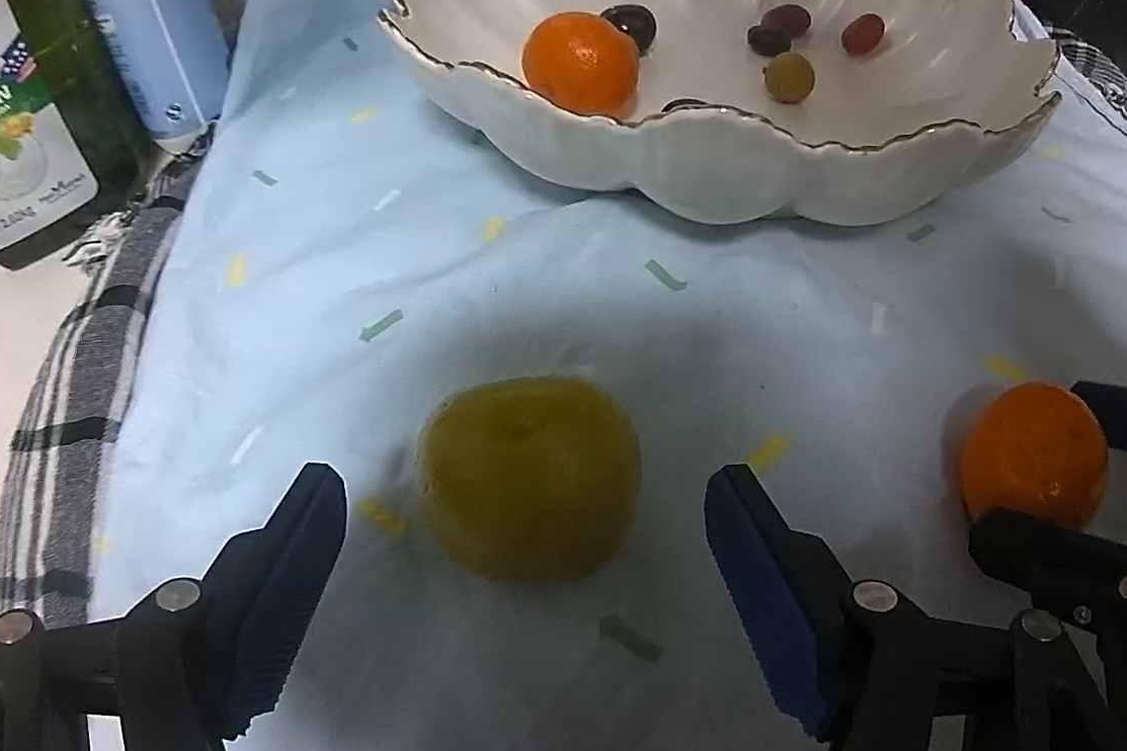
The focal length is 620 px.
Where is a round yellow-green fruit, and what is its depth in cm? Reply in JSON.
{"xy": [533, 465], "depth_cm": 11.1}
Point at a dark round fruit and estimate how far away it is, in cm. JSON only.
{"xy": [640, 21], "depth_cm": 27.0}
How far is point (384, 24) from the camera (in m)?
0.186
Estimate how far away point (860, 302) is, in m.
0.177
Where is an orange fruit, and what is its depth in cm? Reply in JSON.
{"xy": [578, 59], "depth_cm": 21.4}
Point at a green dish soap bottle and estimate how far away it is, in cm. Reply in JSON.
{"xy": [37, 141], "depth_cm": 21.3}
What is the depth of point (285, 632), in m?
0.080
